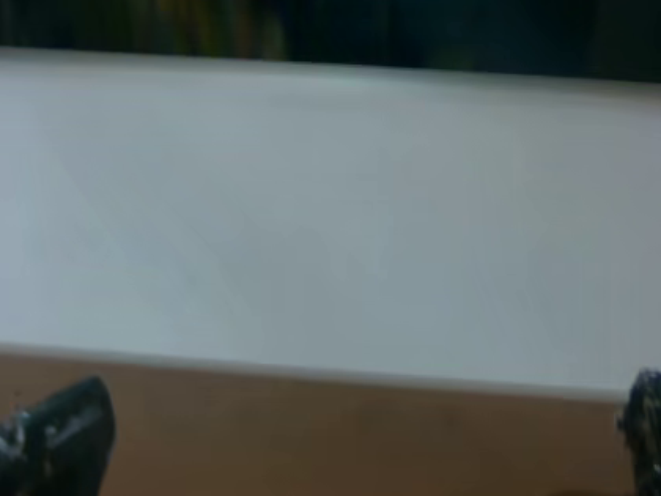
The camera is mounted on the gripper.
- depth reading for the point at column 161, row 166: 62.2 cm
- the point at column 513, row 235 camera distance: 60.6 cm
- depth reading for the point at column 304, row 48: 58.5 cm
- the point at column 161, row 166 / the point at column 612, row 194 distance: 54.0 cm
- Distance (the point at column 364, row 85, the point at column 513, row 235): 25.1 cm
